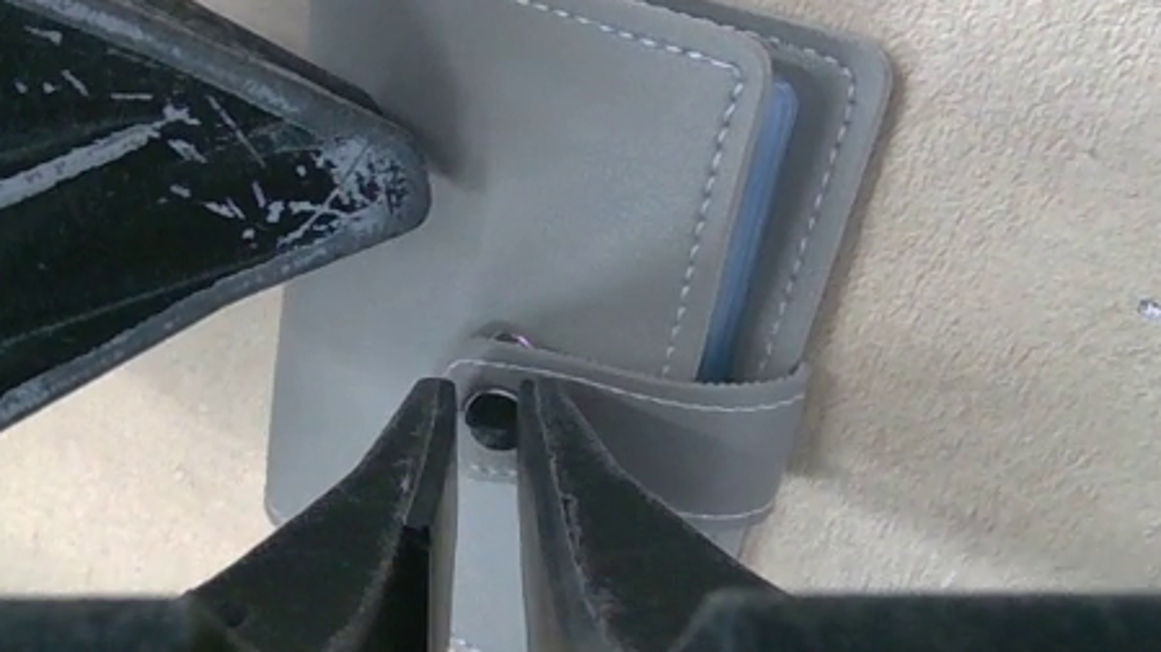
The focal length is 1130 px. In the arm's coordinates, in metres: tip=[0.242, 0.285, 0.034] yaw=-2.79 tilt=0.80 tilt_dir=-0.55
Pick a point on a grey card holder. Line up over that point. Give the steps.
Grey card holder: pixel (639, 122)
Going straight down, the gripper lands at: (497, 392)
Offset right in the image ≈ 0.019 m
Offset up in the image ≈ 0.038 m
Image right, in the arm's axes = (cos(yaw), sin(yaw)) = (cos(-2.79), sin(-2.79)) = (-0.939, -0.344)
Image up, in the arm's axes = (-sin(yaw), cos(yaw)) = (0.344, -0.939)
Move = offset right · image right + offset up · image up = 0.019 · (-0.939, -0.344) + 0.038 · (0.344, -0.939) = (-0.005, -0.042) m
New position = tip + move = (0.242, 0.285) + (-0.005, -0.042) = (0.237, 0.243) m
Length of the move = √((-0.005)² + (-0.042)²) = 0.042 m
Lined up before moving (within 0.02 m)? 0.042 ≥ 0.02, so no
